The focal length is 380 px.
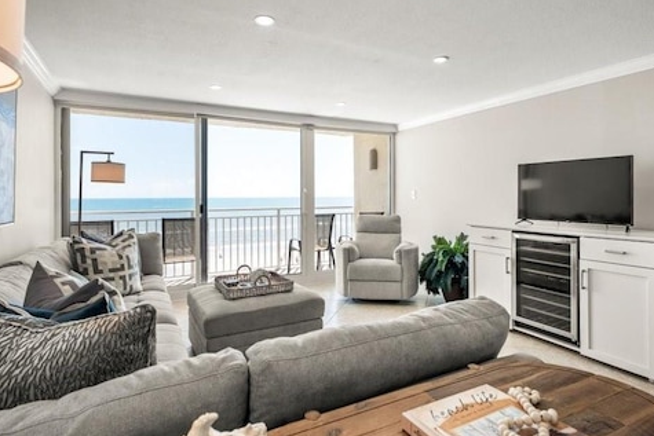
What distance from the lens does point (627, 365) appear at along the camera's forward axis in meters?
2.57

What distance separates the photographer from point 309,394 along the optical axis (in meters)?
0.88

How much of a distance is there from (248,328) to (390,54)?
7.19 ft

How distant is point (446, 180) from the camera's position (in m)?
4.74

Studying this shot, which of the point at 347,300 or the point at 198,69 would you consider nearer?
the point at 198,69

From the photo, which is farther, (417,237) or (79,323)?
(417,237)

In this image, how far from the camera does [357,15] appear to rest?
2.16 meters

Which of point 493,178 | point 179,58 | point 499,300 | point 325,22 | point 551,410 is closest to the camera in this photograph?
point 551,410

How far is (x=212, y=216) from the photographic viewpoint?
559cm

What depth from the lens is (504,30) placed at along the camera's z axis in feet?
7.67

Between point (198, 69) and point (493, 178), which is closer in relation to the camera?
point (198, 69)

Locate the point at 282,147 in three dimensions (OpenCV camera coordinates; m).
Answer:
(-0.63, -1.02, 5.36)

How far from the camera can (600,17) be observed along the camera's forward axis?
2135mm

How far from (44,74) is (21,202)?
1.21 meters

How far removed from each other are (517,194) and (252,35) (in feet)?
9.63

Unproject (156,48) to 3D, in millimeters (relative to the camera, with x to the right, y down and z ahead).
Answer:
(-1244, -1240, 2701)

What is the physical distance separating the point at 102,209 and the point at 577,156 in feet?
19.2

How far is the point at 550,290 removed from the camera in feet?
10.0

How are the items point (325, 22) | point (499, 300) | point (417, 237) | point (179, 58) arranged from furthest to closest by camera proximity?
point (417, 237)
point (499, 300)
point (179, 58)
point (325, 22)

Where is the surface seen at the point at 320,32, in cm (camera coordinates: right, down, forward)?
(-4, -122, 240)

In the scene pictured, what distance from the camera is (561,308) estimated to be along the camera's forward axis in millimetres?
2975

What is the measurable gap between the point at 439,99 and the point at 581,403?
372cm

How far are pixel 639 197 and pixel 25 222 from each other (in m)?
4.77
